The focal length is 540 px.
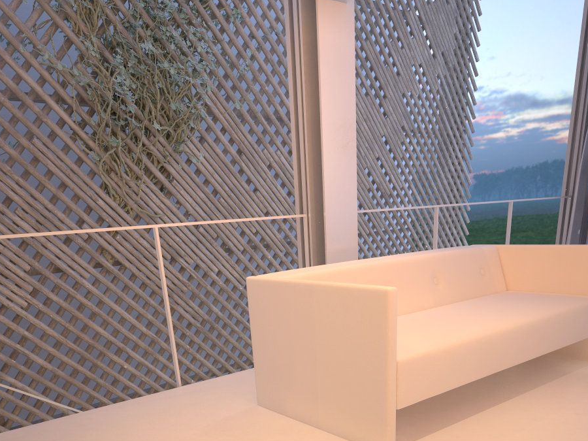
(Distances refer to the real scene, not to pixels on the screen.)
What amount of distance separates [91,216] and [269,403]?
344 cm

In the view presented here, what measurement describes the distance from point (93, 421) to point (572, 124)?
2878 millimetres

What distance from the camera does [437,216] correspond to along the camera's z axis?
247cm

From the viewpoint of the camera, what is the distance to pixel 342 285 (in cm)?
116

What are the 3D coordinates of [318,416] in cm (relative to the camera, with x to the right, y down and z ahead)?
(6, 44, 123)

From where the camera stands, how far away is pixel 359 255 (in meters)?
4.56

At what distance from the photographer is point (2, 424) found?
8.60ft

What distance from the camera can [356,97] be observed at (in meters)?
4.53

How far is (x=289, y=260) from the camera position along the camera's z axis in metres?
5.64

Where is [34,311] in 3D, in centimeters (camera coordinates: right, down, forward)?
(-196, 65, 412)

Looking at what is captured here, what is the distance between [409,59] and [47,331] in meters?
3.55

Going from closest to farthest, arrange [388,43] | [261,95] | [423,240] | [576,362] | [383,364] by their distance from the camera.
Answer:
[383,364] < [576,362] < [261,95] < [388,43] < [423,240]

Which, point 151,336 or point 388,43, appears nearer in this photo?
point 151,336

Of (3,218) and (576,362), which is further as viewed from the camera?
(3,218)

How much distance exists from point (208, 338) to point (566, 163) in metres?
2.28

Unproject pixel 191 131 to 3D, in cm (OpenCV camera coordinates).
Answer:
(-59, -47, 357)

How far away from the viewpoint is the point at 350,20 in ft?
6.65

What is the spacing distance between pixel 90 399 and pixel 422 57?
377cm

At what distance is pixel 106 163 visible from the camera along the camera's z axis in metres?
3.13

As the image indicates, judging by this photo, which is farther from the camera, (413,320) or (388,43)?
(388,43)

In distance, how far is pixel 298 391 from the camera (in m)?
1.29

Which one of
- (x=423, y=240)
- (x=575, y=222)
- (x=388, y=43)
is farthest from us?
(x=423, y=240)

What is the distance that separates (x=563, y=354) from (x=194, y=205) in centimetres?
233
